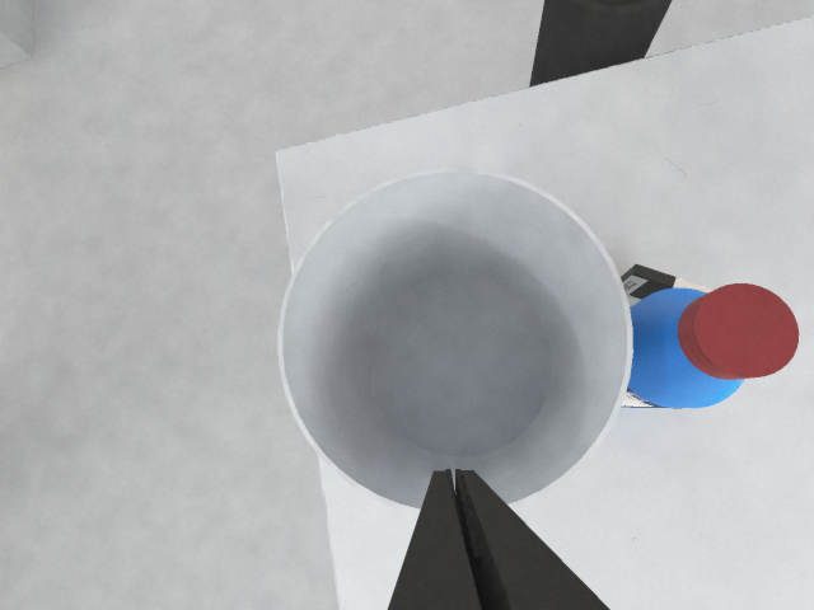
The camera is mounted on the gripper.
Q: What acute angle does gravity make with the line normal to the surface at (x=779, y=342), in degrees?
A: 0 deg.
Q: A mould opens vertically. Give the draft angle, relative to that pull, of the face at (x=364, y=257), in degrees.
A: 1 deg.
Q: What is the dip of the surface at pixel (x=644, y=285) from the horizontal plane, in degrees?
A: 89 deg.
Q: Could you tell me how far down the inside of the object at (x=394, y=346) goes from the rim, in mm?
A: 133 millimetres.
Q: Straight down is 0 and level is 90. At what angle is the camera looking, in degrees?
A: 14 deg.
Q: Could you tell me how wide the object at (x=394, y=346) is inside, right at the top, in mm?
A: 125 millimetres.
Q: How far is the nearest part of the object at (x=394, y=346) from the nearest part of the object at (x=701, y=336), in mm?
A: 6 millimetres.
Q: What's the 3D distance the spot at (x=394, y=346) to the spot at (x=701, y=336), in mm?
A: 189 millimetres.
